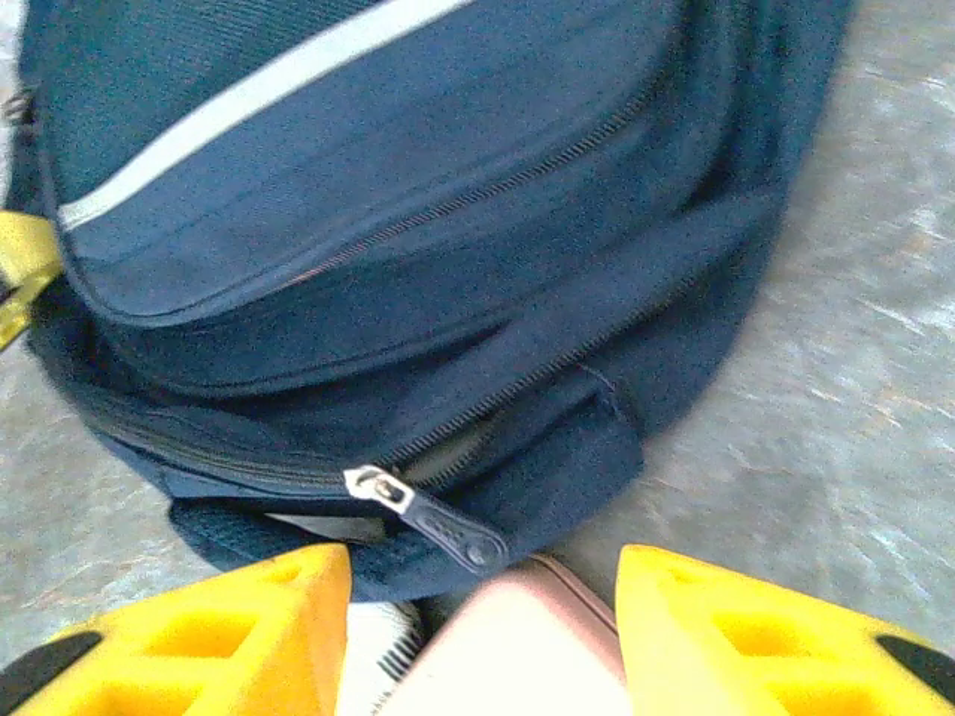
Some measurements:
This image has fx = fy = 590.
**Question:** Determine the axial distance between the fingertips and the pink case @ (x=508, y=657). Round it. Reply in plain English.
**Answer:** Still 5cm.

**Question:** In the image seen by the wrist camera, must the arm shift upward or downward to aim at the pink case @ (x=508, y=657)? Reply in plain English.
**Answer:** Go down to aim at the pink case @ (x=508, y=657).

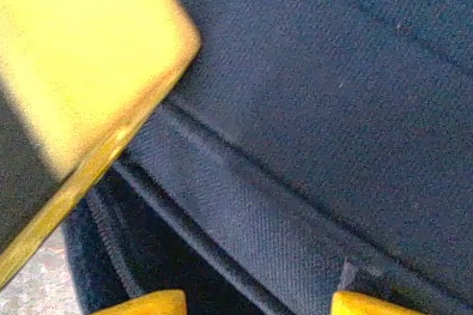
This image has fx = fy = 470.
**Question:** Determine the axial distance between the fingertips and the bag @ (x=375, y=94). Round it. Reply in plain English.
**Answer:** Still 1cm.

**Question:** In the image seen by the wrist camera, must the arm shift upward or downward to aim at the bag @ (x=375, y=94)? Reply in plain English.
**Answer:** Go up to aim at the bag @ (x=375, y=94).

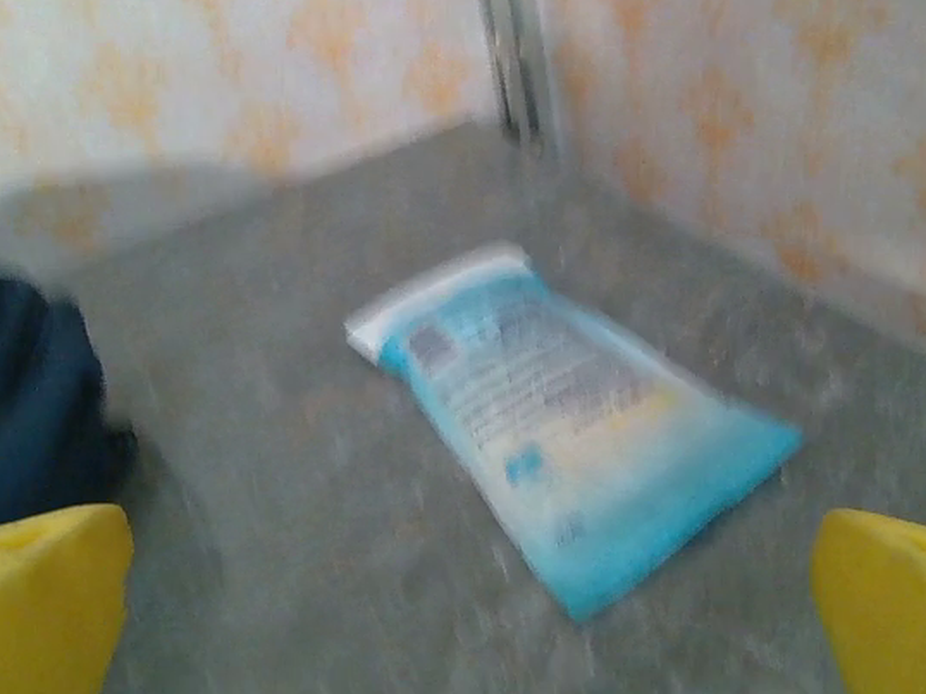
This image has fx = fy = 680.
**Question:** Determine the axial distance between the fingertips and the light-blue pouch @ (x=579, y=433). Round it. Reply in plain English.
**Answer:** Still 13cm.

